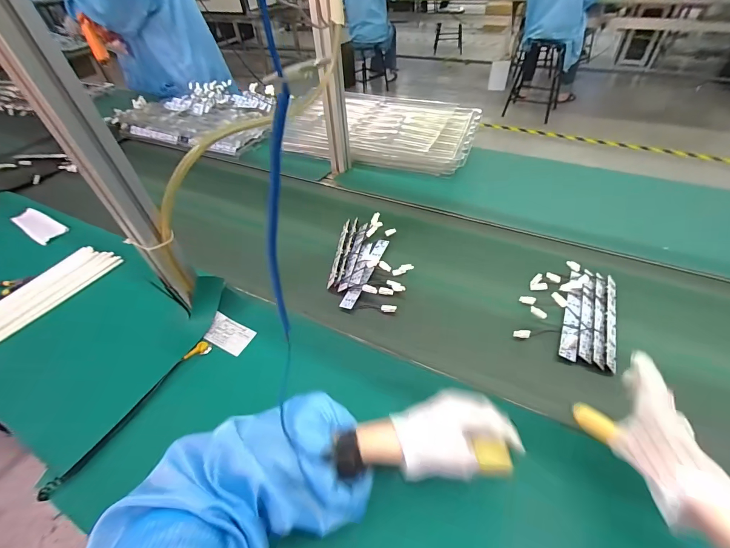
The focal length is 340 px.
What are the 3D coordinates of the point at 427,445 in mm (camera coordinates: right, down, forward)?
(67, 186, 368)

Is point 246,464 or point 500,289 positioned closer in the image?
point 246,464

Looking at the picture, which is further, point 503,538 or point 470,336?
point 470,336

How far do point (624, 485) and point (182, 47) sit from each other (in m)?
1.721

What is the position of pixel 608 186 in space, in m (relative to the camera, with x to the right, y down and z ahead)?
(0.614, -0.222, 0.855)

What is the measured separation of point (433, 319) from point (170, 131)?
108.9 cm

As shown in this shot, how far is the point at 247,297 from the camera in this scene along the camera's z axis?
2.046 feet

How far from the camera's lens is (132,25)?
1.198 metres

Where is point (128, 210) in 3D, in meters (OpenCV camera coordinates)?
(-0.310, -0.083, 0.443)

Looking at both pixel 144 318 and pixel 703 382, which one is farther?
pixel 144 318

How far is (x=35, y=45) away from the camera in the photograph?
0.307 metres

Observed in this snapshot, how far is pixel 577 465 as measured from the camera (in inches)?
16.91

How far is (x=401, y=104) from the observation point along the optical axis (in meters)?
1.125

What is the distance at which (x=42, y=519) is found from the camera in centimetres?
106.3

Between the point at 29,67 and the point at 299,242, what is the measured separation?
17.73 inches

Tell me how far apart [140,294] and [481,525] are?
40.16 inches

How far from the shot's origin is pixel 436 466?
0.361 metres

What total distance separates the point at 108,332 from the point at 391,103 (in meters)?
1.157

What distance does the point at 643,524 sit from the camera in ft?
1.246

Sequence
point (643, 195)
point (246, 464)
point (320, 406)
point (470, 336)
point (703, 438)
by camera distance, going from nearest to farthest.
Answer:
point (246, 464) → point (320, 406) → point (470, 336) → point (703, 438) → point (643, 195)

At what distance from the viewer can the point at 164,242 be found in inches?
19.01

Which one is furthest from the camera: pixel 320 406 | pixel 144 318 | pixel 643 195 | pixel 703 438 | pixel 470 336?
pixel 144 318

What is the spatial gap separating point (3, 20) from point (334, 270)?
19.75 inches
